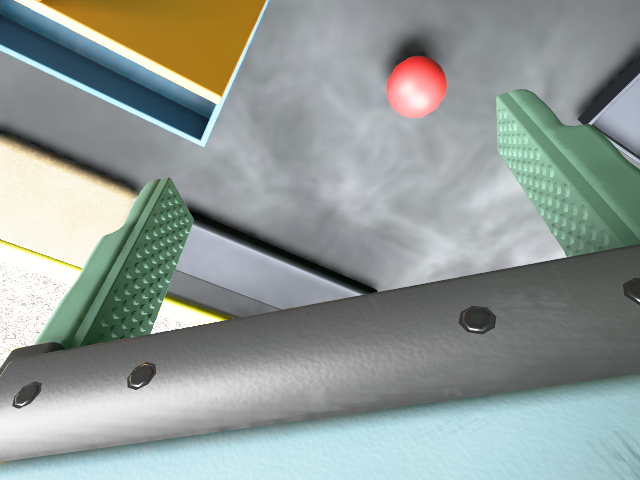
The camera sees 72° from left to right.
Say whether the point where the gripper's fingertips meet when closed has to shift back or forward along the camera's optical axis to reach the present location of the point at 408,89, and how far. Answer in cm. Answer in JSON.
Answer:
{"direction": "forward", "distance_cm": 10.2}

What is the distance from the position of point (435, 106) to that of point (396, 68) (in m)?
0.03

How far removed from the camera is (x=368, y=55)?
27.1cm

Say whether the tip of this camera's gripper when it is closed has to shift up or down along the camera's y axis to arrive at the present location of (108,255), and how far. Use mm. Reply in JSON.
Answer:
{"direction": "down", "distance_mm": 31}

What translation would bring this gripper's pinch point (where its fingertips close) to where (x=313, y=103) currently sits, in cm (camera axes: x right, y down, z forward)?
(-0.8, -6.5, 14.1)

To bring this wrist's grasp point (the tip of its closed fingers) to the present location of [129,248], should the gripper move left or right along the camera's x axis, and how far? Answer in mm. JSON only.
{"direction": "left", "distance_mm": 57}

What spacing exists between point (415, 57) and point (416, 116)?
0.03 m

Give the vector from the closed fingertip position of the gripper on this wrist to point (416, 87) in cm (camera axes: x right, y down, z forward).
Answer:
(5.2, -6.1, 10.1)

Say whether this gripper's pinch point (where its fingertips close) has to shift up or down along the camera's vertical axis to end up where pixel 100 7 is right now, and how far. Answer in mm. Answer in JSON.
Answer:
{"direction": "up", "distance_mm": 48}

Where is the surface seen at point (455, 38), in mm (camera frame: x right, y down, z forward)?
(82, -122, 265)

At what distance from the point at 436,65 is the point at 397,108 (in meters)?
0.03

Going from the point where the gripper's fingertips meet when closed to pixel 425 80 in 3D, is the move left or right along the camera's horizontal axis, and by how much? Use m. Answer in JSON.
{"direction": "right", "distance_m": 0.057}

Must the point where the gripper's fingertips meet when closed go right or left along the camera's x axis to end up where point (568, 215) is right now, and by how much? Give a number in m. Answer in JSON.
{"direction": "right", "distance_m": 0.053}

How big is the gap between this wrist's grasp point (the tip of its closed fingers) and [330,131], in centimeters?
16.1

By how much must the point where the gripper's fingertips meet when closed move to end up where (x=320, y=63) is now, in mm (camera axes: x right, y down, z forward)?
(-3, -85, 124)

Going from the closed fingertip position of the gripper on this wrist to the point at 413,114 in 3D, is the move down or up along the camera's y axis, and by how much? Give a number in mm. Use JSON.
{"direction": "up", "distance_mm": 50}

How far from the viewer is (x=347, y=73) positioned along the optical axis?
0.914 ft

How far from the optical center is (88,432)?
0.06 m

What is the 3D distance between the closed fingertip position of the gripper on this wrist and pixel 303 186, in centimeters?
18.3

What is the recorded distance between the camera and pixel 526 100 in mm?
125
